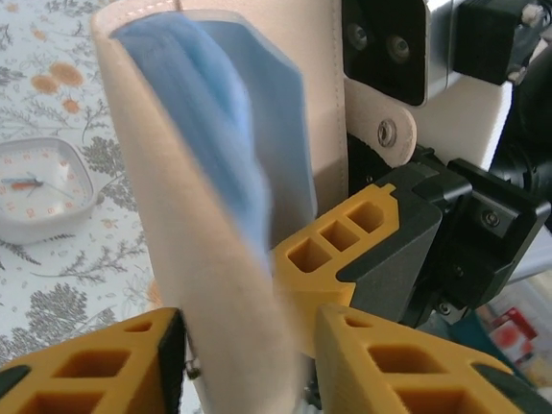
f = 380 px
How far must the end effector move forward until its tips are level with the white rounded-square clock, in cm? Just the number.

22.0

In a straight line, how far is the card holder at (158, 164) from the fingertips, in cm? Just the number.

4.8

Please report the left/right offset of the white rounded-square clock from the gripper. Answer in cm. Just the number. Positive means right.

-18.4

